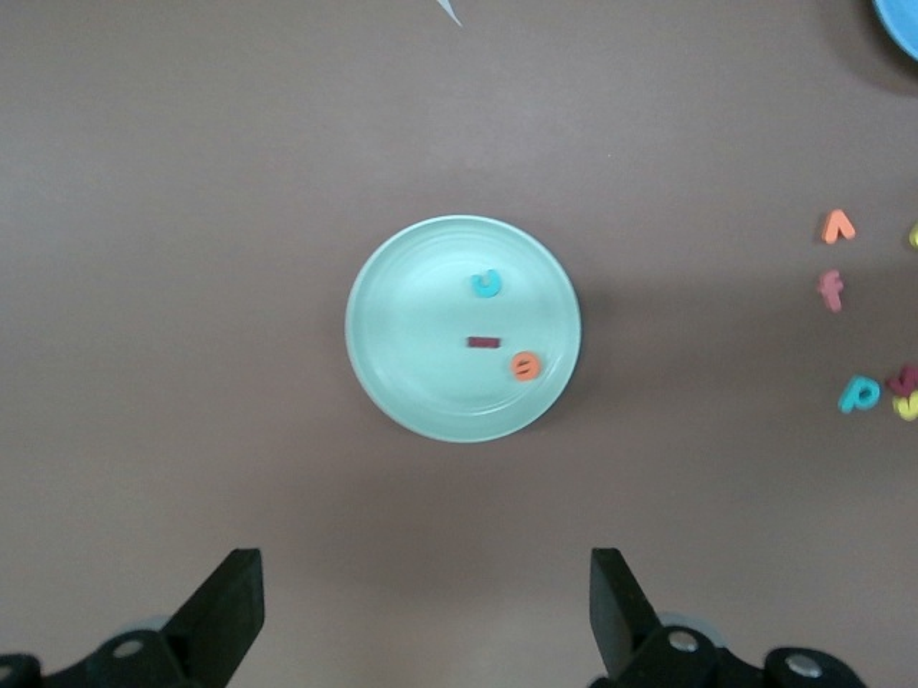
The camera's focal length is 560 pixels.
| the green plate @ (x=416, y=304) breadth | 0.197 m |
| range to the green plate @ (x=416, y=304) | 0.485 m |
